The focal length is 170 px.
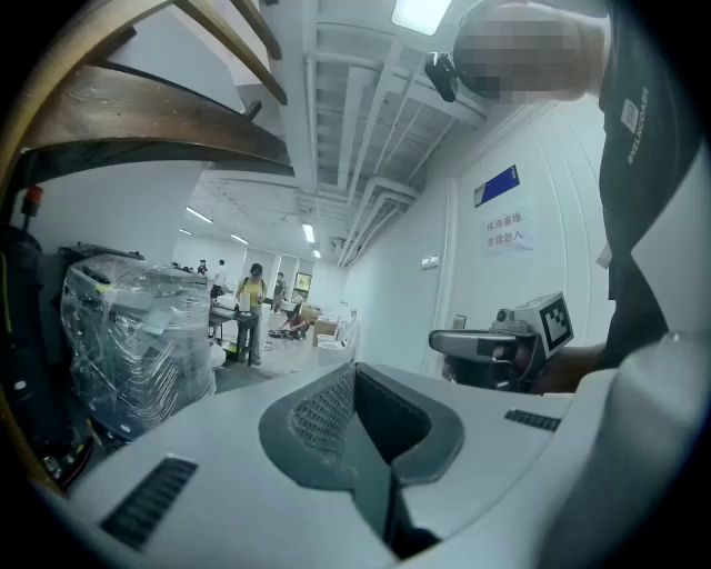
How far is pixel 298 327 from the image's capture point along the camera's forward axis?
3.88m

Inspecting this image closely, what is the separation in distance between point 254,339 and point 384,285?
81.48 inches

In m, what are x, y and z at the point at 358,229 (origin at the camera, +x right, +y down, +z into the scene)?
(0.062, -0.923, 2.831)

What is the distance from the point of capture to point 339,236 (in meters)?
3.71

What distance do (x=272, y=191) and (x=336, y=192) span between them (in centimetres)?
115.9

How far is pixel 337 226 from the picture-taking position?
327.4 centimetres

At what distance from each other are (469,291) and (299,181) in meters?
2.11

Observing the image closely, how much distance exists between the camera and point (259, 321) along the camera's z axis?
92.57 inches

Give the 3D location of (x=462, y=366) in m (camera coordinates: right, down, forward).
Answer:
(0.140, 0.109, 0.183)

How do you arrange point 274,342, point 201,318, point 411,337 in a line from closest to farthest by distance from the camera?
point 201,318 < point 411,337 < point 274,342

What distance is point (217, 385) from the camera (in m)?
1.26

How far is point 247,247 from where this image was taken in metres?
4.29

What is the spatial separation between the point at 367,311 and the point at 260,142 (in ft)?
7.77

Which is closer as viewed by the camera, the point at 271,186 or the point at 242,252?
the point at 271,186

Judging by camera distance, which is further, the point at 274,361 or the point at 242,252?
the point at 242,252

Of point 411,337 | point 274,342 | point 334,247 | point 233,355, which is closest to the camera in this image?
point 411,337

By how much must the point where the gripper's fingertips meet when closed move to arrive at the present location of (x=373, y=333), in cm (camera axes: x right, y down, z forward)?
(23.6, 60.3, 196.9)

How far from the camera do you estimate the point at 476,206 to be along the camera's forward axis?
779 mm

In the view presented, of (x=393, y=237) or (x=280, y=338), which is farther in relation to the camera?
(x=280, y=338)

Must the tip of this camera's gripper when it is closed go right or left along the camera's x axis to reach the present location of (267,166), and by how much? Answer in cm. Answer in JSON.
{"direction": "left", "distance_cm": 108.9}

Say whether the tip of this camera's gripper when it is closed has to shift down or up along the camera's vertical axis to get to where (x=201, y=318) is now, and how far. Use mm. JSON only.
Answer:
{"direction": "down", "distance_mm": 152}

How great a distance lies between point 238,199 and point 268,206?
0.70 metres

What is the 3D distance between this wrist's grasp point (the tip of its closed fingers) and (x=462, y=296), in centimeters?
89.4

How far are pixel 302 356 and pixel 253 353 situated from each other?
1007 millimetres

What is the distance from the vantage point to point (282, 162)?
1.35 metres

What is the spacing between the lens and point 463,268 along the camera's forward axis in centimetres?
83.1

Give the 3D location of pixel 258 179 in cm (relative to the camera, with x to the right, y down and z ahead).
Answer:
(-128.1, -137.4, 184.6)
